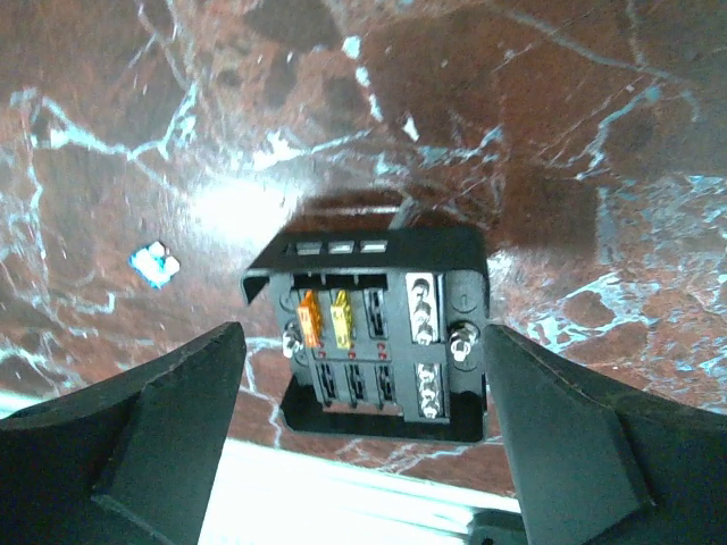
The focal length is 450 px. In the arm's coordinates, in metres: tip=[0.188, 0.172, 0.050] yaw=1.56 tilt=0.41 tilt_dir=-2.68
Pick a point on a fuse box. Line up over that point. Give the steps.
Fuse box: at (382, 311)
Going straight down, the gripper lands at: (360, 303)
Error right in the image: about 0.008 m
Error up in the image: about -0.004 m
Image right, in the arm's axes = (cos(yaw), sin(yaw)) = (cos(1.56), sin(1.56)) = (0.011, 1.000)
Image up, in the arm's axes = (-sin(yaw), cos(yaw)) = (-1.000, 0.011)
Move = error right * image right + error up * image up = 0.008 * (0.011, 1.000) + (-0.004) * (-1.000, 0.011) = (0.004, 0.008) m
New position = tip + move = (0.188, 0.172) + (0.004, 0.008) = (0.192, 0.180) m
Distance to move = sqrt(0.004^2 + 0.008^2) = 0.009 m
Lined up before moving (within 0.02 m)? 0.009 < 0.02, so yes
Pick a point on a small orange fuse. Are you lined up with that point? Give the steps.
Small orange fuse: at (309, 312)
Going straight down, the gripper lands at: (360, 303)
Error right in the image: about -0.018 m
Error up in the image: about -0.003 m
Image right, in the arm's axes = (cos(yaw), sin(yaw)) = (cos(1.56), sin(1.56)) = (0.011, 1.000)
Image up, in the arm's axes = (-sin(yaw), cos(yaw)) = (-1.000, 0.011)
Move = error right * image right + error up * image up = -0.018 * (0.011, 1.000) + (-0.003) * (-1.000, 0.011) = (0.003, -0.018) m
New position = tip + move = (0.188, 0.172) + (0.003, -0.018) = (0.191, 0.154) m
Distance to move = sqrt(0.003^2 + (-0.018)^2) = 0.018 m
Lined up (within 0.02 m)? 0.018 < 0.02, so yes
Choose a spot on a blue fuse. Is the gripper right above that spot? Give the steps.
Blue fuse: at (152, 261)
Going straight down, the gripper lands at: (360, 303)
Error right in the image: about -0.102 m
Error up in the image: about -0.004 m
Image right, in the arm's axes = (cos(yaw), sin(yaw)) = (cos(1.56), sin(1.56)) = (0.011, 1.000)
Image up, in the arm's axes = (-sin(yaw), cos(yaw)) = (-1.000, 0.011)
Move = error right * image right + error up * image up = -0.102 * (0.011, 1.000) + (-0.004) * (-1.000, 0.011) = (0.003, -0.102) m
New position = tip + move = (0.188, 0.172) + (0.003, -0.102) = (0.191, 0.070) m
Distance to move = sqrt(0.003^2 + (-0.102)^2) = 0.102 m
Lined up (within 0.02 m)? 0.102 >= 0.02, so no
